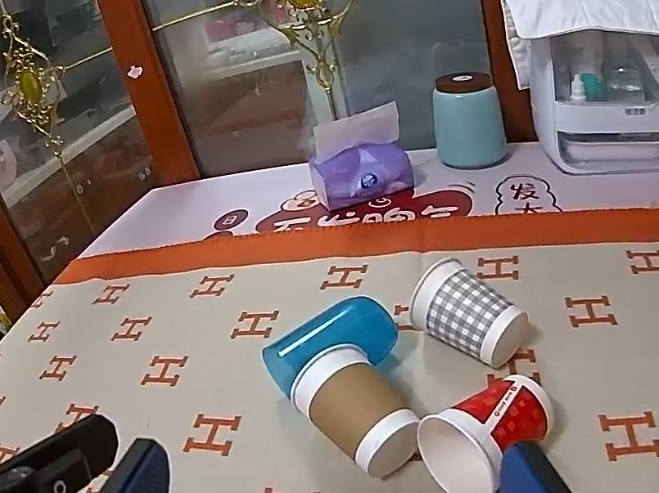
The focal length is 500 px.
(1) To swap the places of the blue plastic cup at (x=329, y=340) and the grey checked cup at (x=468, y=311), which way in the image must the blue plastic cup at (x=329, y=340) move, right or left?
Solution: right
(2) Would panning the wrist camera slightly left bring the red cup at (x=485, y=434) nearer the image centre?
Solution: no
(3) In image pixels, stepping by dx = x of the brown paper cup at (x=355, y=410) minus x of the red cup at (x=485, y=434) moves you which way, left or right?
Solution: left
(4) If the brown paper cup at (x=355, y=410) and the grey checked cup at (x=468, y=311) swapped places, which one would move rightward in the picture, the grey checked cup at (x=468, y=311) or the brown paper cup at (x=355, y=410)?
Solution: the brown paper cup
